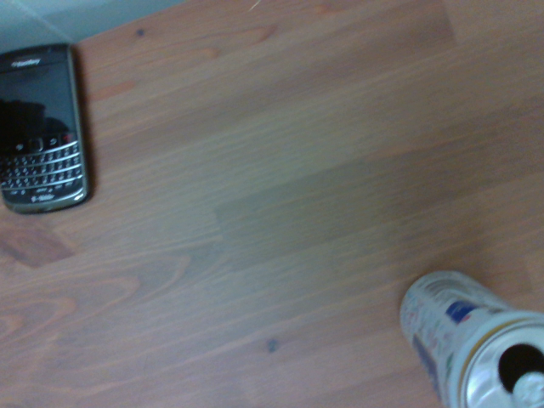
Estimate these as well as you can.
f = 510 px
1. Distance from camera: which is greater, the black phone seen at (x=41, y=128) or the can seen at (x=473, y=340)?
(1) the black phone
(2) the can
1
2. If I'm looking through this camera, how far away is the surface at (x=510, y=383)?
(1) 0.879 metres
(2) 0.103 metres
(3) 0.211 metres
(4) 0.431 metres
3
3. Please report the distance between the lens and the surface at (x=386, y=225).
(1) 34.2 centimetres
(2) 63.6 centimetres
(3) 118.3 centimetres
1
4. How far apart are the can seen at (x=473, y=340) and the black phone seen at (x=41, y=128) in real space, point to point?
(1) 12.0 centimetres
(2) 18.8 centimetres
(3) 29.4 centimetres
3
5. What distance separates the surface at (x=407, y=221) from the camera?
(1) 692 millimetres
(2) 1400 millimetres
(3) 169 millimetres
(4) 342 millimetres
4
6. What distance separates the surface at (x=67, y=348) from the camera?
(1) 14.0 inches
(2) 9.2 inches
1
